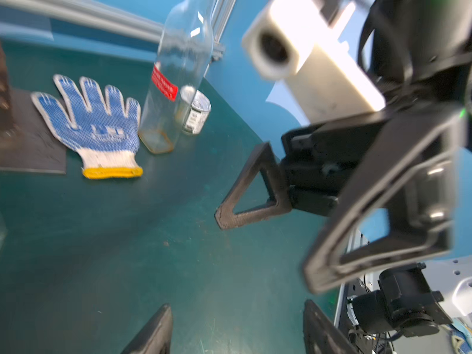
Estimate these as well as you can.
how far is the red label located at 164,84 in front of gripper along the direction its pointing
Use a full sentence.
For the fingertips to be even with the red label located at 164,84, the arm must advance 0.247 meters.
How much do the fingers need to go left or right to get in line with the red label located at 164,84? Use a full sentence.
The TCP must translate sideways to align with the red label located at 164,84, by 0.102 meters to the left.
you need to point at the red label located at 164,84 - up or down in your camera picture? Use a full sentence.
Per the wrist feed, pointing the jaws at the red label located at 164,84 needs a move up.
